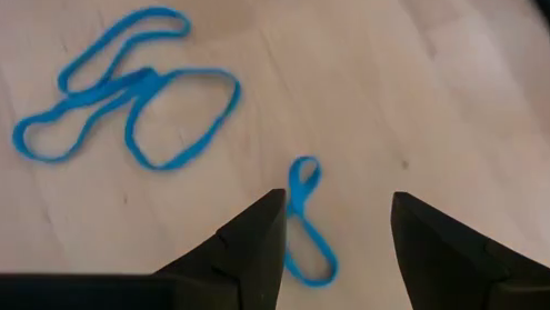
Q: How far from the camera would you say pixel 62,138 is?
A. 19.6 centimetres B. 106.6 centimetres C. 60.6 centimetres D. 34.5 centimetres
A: A. 19.6 centimetres
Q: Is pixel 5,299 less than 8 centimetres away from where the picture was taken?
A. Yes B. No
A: A. Yes
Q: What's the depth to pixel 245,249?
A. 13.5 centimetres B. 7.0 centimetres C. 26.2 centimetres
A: B. 7.0 centimetres
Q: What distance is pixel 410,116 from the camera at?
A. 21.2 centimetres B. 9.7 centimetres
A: A. 21.2 centimetres
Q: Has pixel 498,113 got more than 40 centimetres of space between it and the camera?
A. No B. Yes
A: A. No
